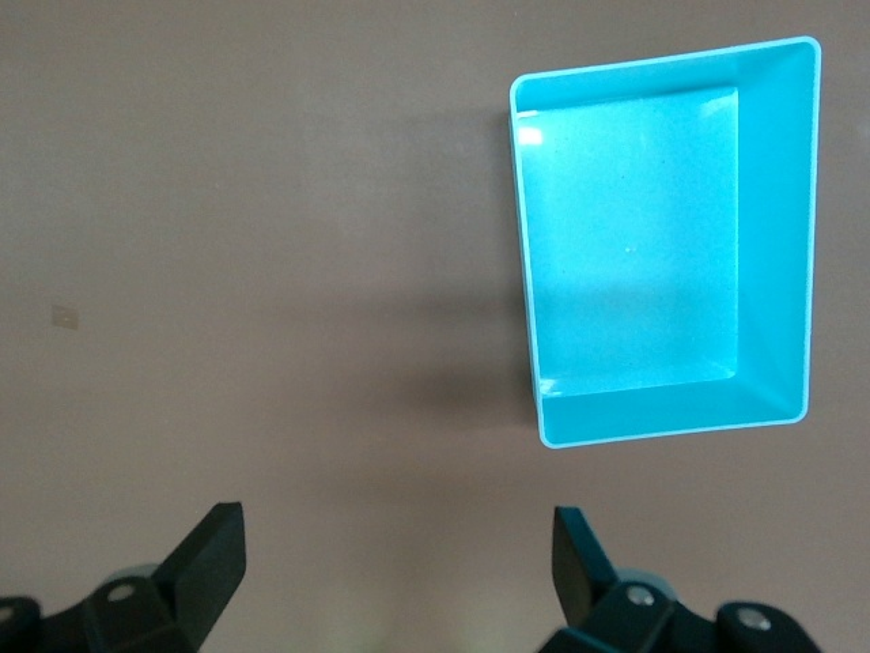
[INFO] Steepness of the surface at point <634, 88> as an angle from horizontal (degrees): 84
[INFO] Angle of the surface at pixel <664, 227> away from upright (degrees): 90
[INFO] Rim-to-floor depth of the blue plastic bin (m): 0.10
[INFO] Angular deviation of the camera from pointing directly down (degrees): 13
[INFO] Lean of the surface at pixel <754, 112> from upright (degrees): 4
